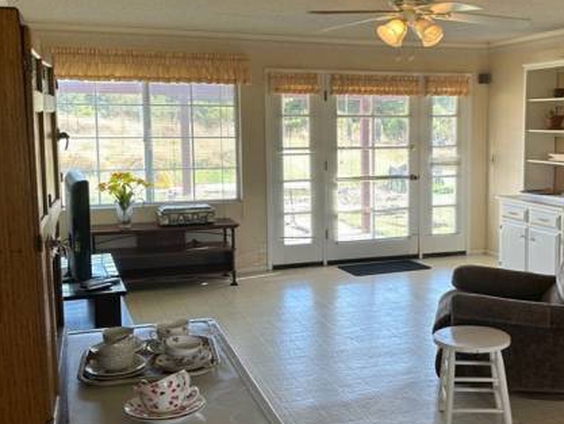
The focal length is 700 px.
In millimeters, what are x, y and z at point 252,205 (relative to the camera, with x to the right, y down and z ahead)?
(-274, -70, 6919)

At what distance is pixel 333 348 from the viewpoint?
15.1 feet

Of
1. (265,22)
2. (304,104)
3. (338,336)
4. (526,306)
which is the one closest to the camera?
(526,306)

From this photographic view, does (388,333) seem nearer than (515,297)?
No

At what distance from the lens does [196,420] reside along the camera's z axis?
1767mm

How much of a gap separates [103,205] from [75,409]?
15.9 feet

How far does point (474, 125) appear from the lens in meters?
7.36

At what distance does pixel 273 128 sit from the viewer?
6.86 metres

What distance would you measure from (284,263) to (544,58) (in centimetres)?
322

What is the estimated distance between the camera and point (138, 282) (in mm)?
6382

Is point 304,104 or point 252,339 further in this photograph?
point 304,104

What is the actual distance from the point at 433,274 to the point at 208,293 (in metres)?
2.10

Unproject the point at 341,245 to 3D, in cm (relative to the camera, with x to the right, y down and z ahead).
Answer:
(61, 34, 721)

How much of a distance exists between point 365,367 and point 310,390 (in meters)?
0.47

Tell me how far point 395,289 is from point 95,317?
2.94 m

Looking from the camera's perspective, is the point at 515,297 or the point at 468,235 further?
the point at 468,235

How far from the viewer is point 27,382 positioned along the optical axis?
5.13 feet

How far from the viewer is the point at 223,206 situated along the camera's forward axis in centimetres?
685

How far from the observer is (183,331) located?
2316 millimetres

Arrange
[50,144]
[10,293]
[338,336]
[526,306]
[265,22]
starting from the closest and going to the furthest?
[10,293]
[50,144]
[526,306]
[338,336]
[265,22]

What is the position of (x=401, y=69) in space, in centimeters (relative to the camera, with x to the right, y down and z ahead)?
(122, -146, 709)

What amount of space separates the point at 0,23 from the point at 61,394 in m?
0.92

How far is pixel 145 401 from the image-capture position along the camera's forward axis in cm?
180
